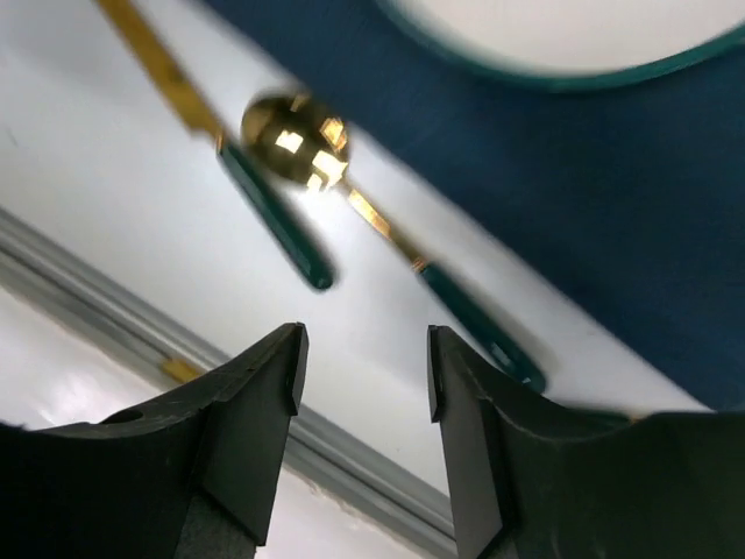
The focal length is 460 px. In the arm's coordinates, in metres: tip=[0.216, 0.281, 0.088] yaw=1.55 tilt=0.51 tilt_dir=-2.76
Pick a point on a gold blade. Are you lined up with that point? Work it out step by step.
Gold blade: at (169, 78)
Where the gripper would land: (404, 258)
Error right in the image ~ -0.107 m
Error up in the image ~ 0.077 m
Image right, in the arm's axes = (cos(yaw), sin(yaw)) = (cos(1.55), sin(1.55)) = (0.021, 1.000)
Image up, in the arm's axes = (-sin(yaw), cos(yaw)) = (-1.000, 0.021)
Move = error right * image right + error up * image up = -0.107 * (0.021, 1.000) + 0.077 * (-1.000, 0.021) = (-0.079, -0.105) m
Target = tip + move = (0.216, 0.281) + (-0.079, -0.105) = (0.137, 0.176) m
Distance to move = sqrt((-0.079)**2 + (-0.105)**2) = 0.131 m
Lined up (within 0.02 m)? 0.131 >= 0.02, so no
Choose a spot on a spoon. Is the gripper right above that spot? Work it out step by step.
Spoon: at (291, 134)
Where the gripper would land: (404, 258)
Error right in the image ~ -0.048 m
Error up in the image ~ 0.055 m
Image right, in the arm's axes = (cos(yaw), sin(yaw)) = (cos(1.55), sin(1.55)) = (0.021, 1.000)
Image up, in the arm's axes = (-sin(yaw), cos(yaw)) = (-1.000, 0.021)
Move = error right * image right + error up * image up = -0.048 * (0.021, 1.000) + 0.055 * (-1.000, 0.021) = (-0.056, -0.047) m
Target = tip + move = (0.216, 0.281) + (-0.056, -0.047) = (0.160, 0.234) m
Distance to move = sqrt((-0.056)**2 + (-0.047)**2) = 0.073 m
Lined up (within 0.02 m)? 0.073 >= 0.02, so no
